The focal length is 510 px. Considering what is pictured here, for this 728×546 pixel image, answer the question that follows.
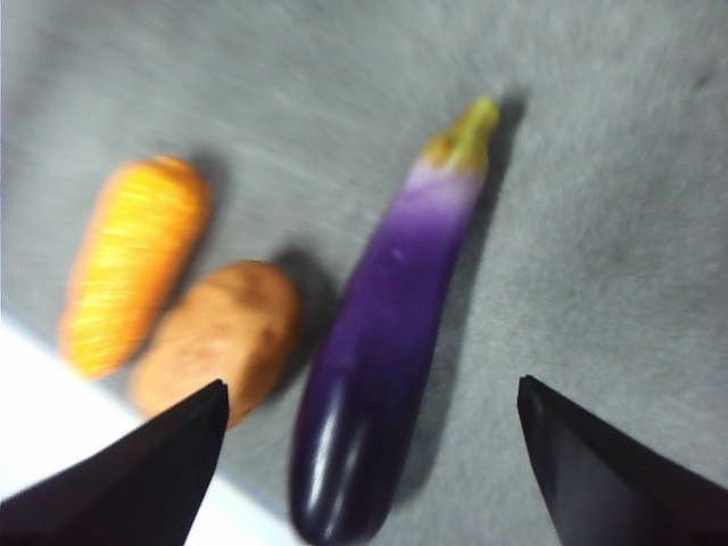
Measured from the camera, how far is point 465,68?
0.799 feet

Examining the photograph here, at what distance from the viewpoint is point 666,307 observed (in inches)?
8.00

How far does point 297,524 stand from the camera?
189 mm

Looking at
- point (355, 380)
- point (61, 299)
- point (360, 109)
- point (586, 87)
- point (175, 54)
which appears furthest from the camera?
point (61, 299)

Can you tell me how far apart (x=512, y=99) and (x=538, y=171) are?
3.6 centimetres

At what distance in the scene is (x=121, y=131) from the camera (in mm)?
334

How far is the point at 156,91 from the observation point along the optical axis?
323mm

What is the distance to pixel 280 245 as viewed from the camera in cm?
27.8

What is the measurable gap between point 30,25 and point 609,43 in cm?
40.3

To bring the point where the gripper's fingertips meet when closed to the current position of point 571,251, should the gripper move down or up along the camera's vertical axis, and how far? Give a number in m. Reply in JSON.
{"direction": "up", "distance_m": 0.038}

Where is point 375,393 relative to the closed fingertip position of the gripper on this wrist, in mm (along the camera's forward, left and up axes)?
(71, 0, -16)

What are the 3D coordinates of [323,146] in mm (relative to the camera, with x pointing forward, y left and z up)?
(272, 26, 67)

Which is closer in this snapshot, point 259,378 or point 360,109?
point 259,378

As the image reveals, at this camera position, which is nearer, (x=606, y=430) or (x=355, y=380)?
(x=606, y=430)

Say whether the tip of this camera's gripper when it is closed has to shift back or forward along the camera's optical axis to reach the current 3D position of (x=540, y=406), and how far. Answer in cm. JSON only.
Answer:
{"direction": "back", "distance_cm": 1.8}

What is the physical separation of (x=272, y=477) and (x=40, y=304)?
0.214m

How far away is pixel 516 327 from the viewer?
0.225 meters

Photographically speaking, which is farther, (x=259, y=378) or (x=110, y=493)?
(x=259, y=378)

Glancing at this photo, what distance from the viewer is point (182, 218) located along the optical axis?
0.277 meters

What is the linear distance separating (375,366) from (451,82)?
0.463 feet

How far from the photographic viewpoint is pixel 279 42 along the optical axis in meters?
0.288

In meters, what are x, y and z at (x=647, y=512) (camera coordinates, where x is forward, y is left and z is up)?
(0.073, -0.039, -0.034)

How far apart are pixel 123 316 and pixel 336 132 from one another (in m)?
0.152

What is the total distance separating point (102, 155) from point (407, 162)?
0.215m

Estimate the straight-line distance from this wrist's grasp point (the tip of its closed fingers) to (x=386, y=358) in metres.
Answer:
0.075

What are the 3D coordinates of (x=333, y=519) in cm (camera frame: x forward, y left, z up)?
(18.4, 1.4, -8.9)

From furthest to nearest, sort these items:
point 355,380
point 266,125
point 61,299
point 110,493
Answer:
point 61,299
point 266,125
point 355,380
point 110,493
